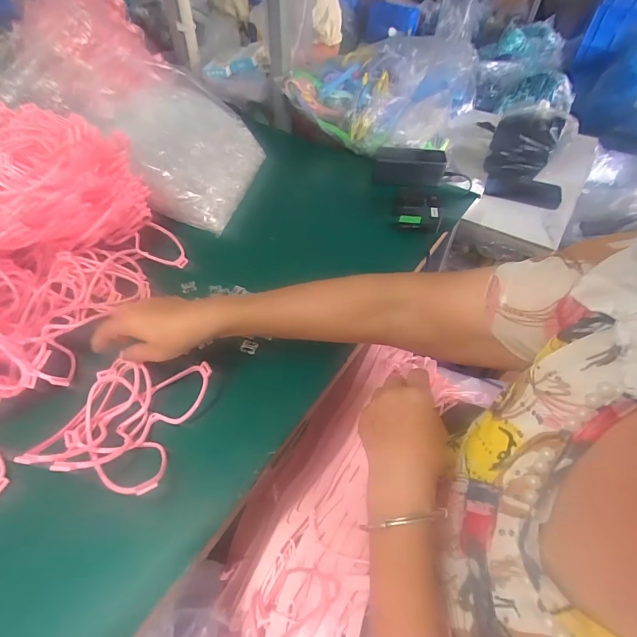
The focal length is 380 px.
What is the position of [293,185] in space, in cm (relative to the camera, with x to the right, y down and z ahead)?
(-5.0, -27.0, 76.8)

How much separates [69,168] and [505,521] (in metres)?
0.579

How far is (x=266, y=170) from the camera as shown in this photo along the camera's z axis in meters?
0.756

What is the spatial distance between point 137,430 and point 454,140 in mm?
1130

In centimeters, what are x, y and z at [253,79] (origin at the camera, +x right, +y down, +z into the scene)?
(-14.4, -52.9, 83.7)

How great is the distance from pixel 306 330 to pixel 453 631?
0.270 metres

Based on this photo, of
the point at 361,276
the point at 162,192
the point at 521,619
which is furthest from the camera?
the point at 162,192

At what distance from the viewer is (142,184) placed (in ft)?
1.978

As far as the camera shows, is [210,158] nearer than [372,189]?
Yes

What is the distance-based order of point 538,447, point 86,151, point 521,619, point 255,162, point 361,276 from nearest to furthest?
point 521,619 → point 538,447 → point 361,276 → point 86,151 → point 255,162

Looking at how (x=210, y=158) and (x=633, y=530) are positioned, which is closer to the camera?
(x=633, y=530)

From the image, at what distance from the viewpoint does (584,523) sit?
216 mm

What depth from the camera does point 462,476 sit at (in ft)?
1.131

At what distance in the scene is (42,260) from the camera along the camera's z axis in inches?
20.82

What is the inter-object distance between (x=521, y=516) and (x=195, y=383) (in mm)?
344

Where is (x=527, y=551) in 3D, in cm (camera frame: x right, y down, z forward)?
(12.8, 14.3, 23.1)

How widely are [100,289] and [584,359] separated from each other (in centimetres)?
54.4

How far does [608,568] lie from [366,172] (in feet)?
2.282

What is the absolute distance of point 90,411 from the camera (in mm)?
393

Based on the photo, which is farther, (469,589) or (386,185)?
(386,185)

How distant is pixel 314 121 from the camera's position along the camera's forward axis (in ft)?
2.707

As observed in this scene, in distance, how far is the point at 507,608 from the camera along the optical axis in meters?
0.236

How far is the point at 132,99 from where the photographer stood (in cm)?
80.2
